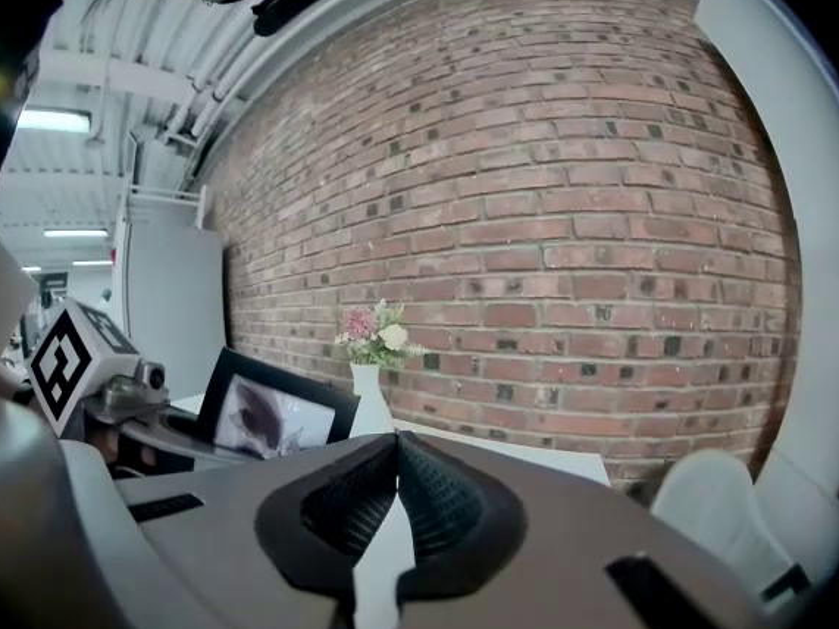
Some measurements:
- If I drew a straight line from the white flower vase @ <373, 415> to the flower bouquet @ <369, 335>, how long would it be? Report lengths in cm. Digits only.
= 17.1
